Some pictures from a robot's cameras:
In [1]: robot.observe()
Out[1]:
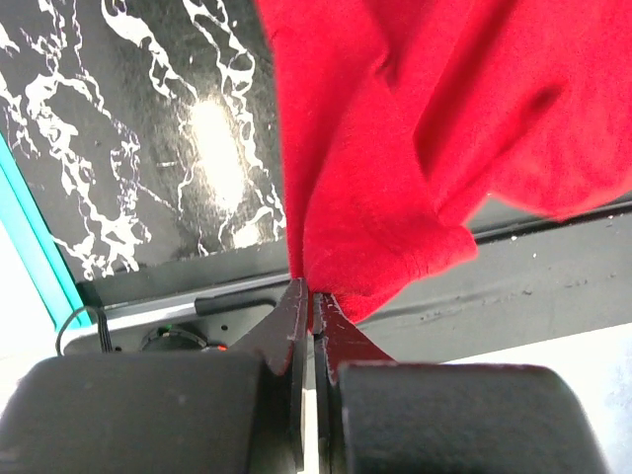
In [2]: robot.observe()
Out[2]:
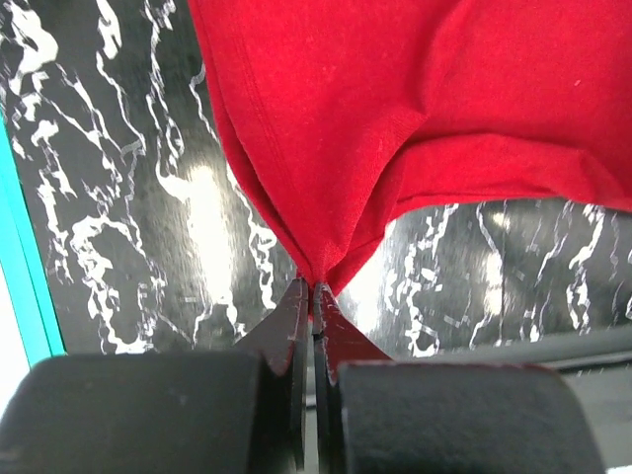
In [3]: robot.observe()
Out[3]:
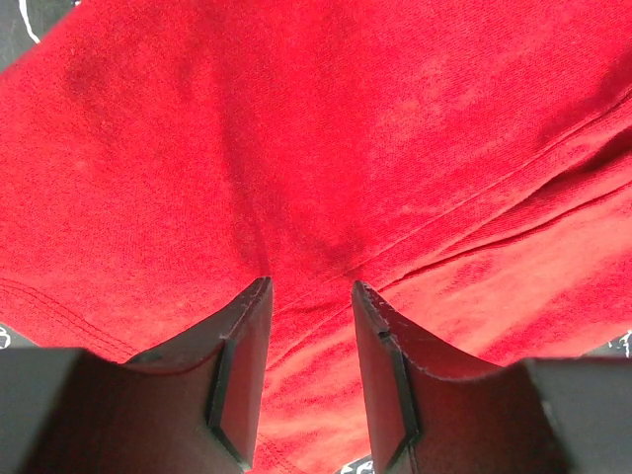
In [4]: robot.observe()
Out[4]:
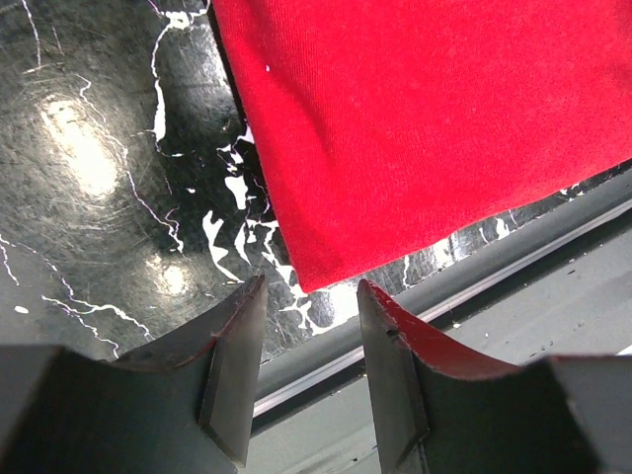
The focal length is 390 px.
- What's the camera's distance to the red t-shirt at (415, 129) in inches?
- 5.7 inches
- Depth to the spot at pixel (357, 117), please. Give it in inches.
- 5.3 inches
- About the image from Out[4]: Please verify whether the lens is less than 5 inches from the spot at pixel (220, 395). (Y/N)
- Y
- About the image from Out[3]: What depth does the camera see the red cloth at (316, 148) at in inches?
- 4.8 inches
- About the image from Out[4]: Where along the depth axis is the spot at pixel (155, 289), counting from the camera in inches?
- 6.2 inches
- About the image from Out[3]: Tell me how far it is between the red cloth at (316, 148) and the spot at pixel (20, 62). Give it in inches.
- 3.4 inches
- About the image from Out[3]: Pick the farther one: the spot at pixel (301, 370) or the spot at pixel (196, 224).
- the spot at pixel (301, 370)
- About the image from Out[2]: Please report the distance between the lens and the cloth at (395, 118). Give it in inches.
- 10.3 inches
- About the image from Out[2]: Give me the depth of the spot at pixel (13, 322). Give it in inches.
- 12.3 inches
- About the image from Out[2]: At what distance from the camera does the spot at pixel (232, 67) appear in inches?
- 9.5 inches
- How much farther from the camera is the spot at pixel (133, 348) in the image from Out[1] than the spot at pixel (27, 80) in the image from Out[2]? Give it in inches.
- 2.6 inches
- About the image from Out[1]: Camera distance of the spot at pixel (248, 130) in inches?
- 11.5 inches
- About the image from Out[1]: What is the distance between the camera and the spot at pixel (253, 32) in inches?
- 10.5 inches
